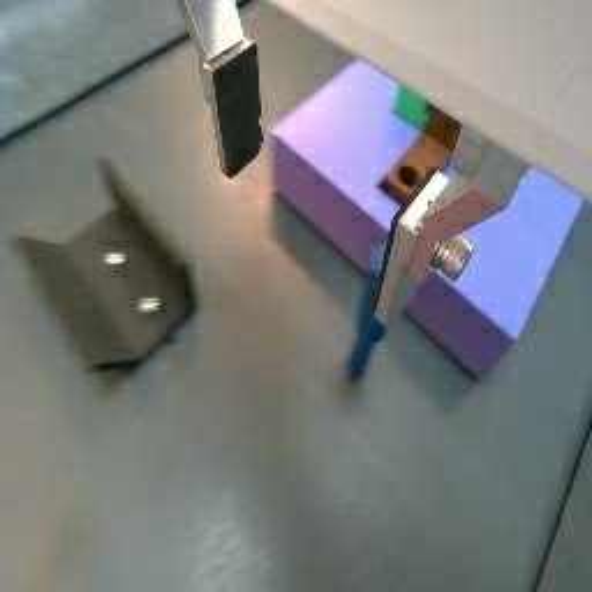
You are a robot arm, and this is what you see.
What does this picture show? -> A gripper with two metal fingers is above a purple block holding brown and green pieces, with a thin blue object near the block and a dark bent bracket fastened to the surface by two screws.
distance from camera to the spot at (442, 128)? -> ~30.0 centimeters
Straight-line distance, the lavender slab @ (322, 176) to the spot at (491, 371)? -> ~18.2 centimeters
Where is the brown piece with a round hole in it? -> In the top of the purple block
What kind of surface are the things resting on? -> A smooth grey, metal-looking surface
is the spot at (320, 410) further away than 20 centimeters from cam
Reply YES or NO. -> YES
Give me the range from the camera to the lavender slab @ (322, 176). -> ~30.3 centimeters
